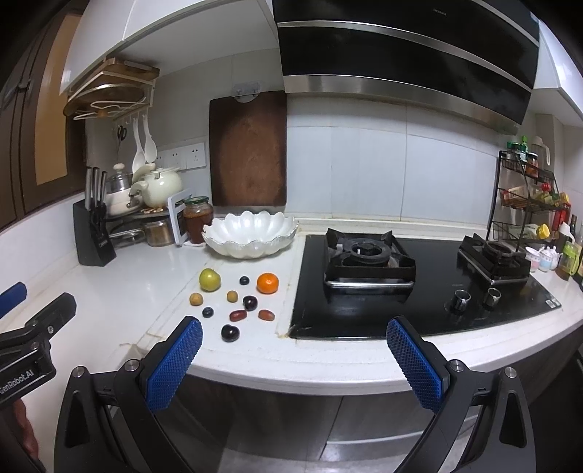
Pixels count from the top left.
> Answer this for the image: the hob at (418, 287) closer to the camera than pixel (251, 273)?
yes
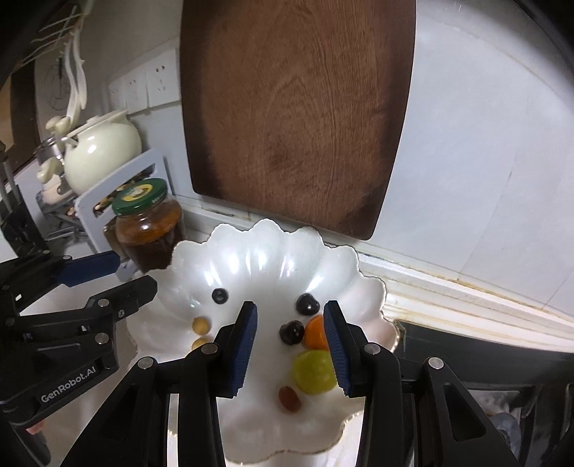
> Answer this for the image: the white scalloped plate at (266, 252) closer to the camera than the orange fruit at (315, 332)?
no
